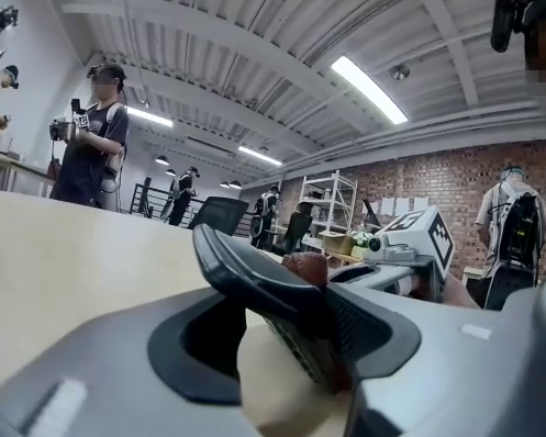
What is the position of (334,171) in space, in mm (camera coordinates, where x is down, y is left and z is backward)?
(-1105, -1462, -3665)

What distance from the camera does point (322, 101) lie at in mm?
2016

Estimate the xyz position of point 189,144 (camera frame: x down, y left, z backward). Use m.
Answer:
(-2.171, 2.522, -4.388)

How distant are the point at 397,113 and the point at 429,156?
114.1 cm

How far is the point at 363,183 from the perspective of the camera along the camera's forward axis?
2.923m

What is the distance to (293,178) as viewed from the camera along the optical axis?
4.706 meters

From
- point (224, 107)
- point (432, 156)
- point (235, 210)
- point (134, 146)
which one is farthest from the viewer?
point (134, 146)

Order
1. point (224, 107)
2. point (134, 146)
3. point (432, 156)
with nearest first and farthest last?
point (432, 156)
point (224, 107)
point (134, 146)

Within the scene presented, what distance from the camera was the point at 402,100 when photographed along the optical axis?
171.2cm

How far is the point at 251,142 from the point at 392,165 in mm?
3757

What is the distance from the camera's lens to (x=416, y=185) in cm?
204.2

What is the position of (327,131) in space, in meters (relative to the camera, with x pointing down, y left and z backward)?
(-1.913, -1.196, -3.206)

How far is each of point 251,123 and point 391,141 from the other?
8.938 feet

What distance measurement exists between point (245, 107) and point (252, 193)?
2679mm

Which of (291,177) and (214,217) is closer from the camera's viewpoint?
(214,217)

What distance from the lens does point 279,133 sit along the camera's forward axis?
3.219 m

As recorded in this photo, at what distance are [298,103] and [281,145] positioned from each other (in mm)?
1531

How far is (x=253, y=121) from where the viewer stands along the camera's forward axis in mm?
3098

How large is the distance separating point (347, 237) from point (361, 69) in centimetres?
157.5

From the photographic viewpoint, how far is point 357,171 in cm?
308.5

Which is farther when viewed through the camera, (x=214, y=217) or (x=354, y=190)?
(x=354, y=190)

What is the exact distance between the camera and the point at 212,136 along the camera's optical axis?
4.342m

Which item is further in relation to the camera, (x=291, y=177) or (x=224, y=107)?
(x=291, y=177)
